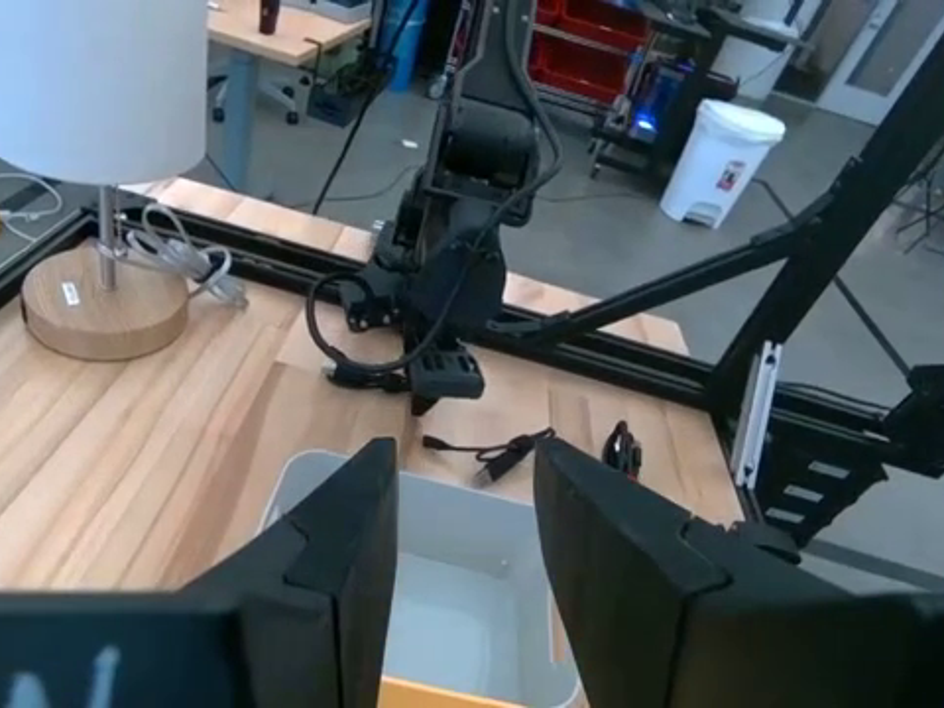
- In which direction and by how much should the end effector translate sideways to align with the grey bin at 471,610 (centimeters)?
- Right by 3.1 centimeters
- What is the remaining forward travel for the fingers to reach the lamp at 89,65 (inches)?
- 13.9 inches
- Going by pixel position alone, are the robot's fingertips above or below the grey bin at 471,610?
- Above
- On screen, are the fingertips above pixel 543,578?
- Yes
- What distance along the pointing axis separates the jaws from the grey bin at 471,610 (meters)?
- 0.270 meters
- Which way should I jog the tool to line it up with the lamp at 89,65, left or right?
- Left
